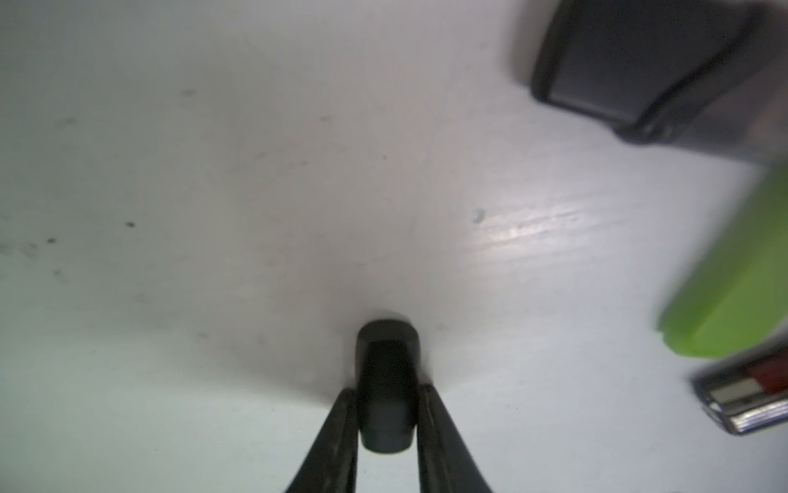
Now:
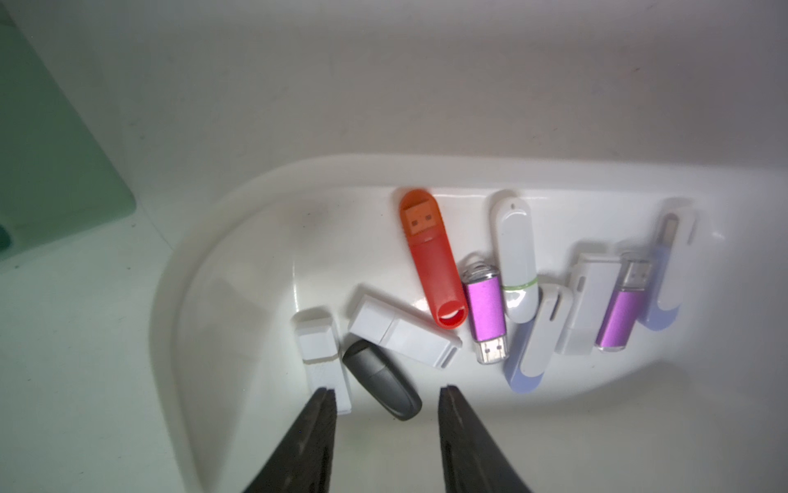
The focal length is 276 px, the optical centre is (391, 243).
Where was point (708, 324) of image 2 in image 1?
out of view
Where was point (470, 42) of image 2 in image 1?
out of view
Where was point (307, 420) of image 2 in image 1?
on the gripper
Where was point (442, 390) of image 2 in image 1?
on the gripper
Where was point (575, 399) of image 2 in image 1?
out of view
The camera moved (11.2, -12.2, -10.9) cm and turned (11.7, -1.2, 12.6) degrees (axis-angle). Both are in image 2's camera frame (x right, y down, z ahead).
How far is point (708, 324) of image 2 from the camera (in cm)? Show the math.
Same point in image 1: out of view, so can't triangulate
Estimated depth ≈ 15.7 cm
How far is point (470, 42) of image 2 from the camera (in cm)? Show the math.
Same point in image 1: out of view, so can't triangulate
Estimated depth ≈ 10.2 cm
